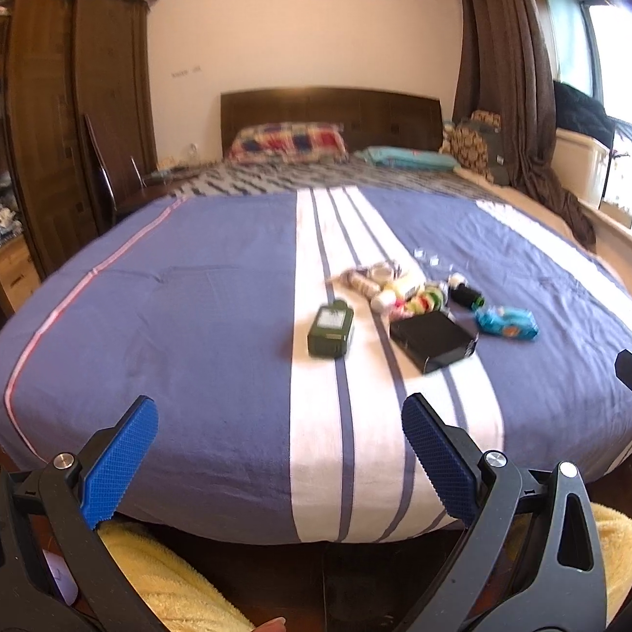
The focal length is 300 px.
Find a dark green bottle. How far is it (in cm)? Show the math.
Pixel: (330, 331)
Edge pixels: (310, 326), (350, 331)
Span in the image = √((350 - 310)² + (331 - 326)²) = 40 px
True span ≈ 4.1 cm
Depth = focal length · true span / span in the image = 300 · 4.1 / 40 = 30.8 cm
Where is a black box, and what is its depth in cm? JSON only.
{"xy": [432, 341], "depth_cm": 27.2}
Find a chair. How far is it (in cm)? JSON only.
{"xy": [107, 161], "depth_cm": 128.4}
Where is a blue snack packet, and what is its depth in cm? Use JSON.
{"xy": [508, 324], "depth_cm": 28.6}
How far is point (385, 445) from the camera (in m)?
0.222
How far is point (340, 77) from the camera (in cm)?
147.6
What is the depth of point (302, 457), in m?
0.224
